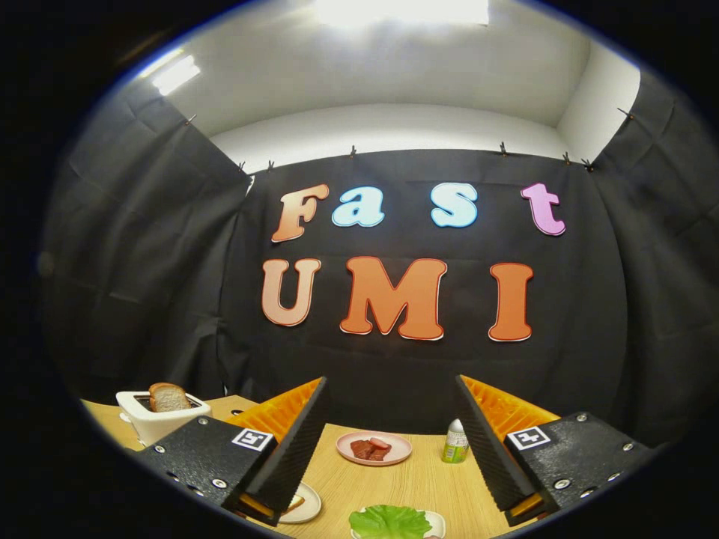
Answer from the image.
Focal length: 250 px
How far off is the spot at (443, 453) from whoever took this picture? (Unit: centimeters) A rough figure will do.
about 42 cm

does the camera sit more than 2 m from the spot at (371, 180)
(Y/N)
N

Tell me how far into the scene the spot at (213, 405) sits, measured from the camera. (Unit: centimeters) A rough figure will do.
about 65 cm

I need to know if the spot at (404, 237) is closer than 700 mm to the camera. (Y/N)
N

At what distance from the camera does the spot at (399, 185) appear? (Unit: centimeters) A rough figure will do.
about 116 cm

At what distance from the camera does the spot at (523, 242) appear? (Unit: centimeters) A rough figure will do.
about 85 cm

